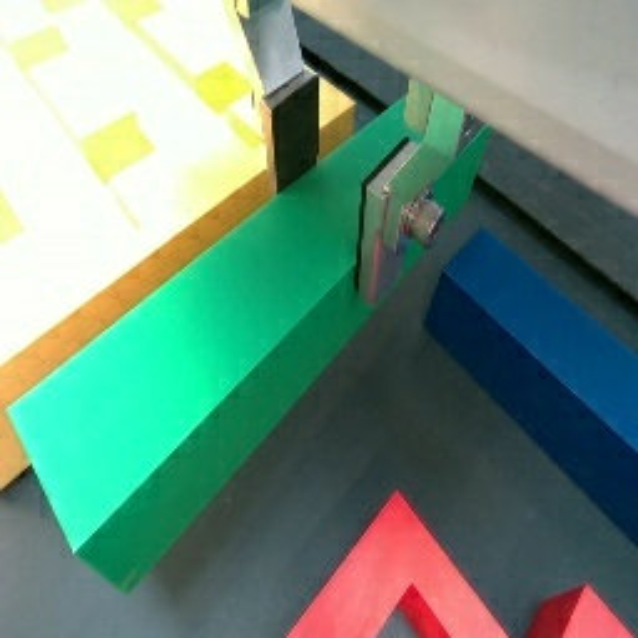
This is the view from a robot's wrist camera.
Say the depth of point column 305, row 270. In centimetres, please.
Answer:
13.9cm
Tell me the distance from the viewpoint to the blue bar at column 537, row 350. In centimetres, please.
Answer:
17.5cm
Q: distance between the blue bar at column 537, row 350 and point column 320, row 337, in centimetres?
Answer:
10.2cm
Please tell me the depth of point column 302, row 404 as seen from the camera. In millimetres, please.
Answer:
198mm
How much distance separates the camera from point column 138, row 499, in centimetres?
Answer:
10.1cm
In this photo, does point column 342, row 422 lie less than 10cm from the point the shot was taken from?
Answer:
No
